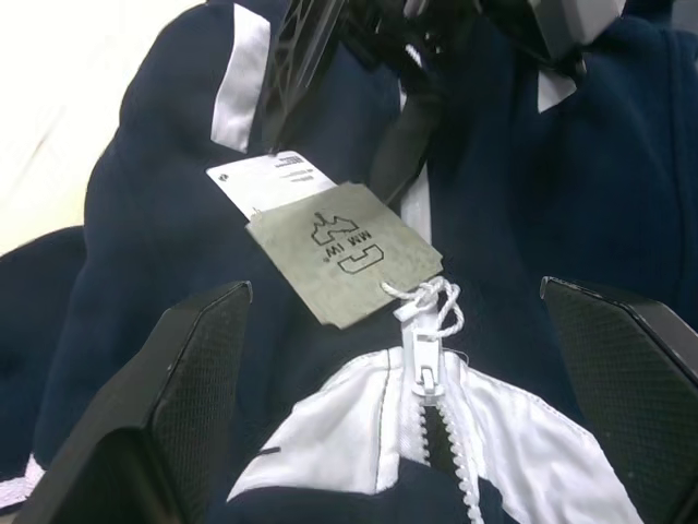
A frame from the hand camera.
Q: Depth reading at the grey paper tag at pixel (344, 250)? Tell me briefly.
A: Its depth is about 180 mm.
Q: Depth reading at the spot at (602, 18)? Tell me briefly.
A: Its depth is about 135 mm.
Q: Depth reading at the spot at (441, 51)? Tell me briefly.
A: Its depth is about 171 mm.
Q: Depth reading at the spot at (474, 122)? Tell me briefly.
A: Its depth is about 201 mm.
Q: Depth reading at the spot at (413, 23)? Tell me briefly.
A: Its depth is about 153 mm.
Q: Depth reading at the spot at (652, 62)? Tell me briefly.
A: Its depth is about 193 mm.
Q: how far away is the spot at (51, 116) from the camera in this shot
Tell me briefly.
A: 311 mm from the camera.
